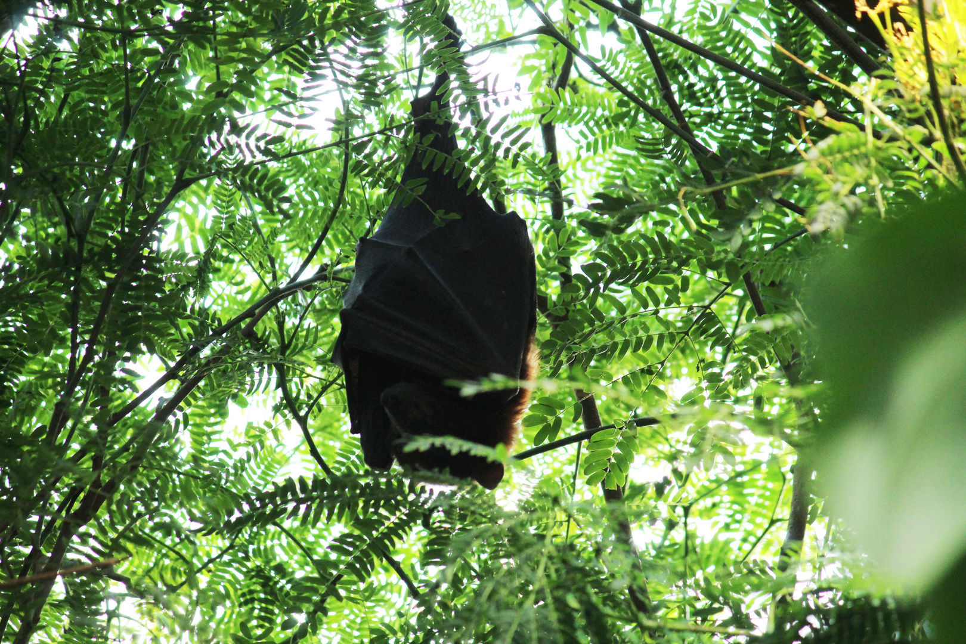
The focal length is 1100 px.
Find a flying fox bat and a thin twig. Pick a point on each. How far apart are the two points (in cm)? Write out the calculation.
Flying fox bat: at (437, 313), depth ~ 73.4 cm
Thin twig: at (582, 437), depth ~ 66.1 cm
Difference across the image ~ 11.8 cm
Depth difference = 73.4 - 66.1 = 7.3 cm
Straight-line distance = sqrt(difference across the image**2 + depth difference**2) = sqrt(11.8**2 + 7.3**2) = 13.9 cm
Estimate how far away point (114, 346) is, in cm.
61.3
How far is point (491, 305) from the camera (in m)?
0.737
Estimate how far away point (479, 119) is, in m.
0.657
